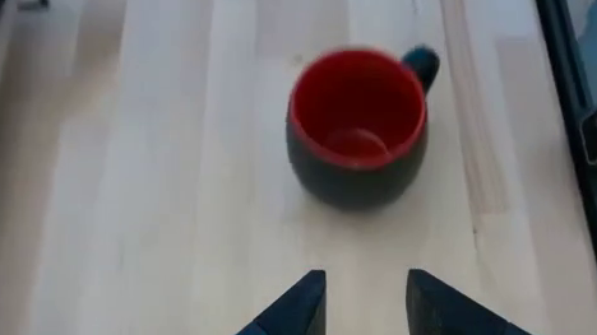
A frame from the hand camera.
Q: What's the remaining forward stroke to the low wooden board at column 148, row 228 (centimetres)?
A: About 24.0 centimetres
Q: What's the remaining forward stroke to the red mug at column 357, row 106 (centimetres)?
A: About 23.7 centimetres
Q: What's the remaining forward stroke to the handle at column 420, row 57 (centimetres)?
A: About 22.7 centimetres
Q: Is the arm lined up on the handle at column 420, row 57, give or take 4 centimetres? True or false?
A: False
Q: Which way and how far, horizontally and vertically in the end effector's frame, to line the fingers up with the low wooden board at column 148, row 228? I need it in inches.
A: Left 6.6 inches / down 3.2 inches
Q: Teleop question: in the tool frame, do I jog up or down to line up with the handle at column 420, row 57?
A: Up
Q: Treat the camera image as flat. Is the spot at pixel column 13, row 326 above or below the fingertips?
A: Below
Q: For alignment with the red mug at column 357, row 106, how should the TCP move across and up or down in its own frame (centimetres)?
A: Right 1.4 centimetres / up 2.4 centimetres
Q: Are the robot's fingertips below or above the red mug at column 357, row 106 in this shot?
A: Below
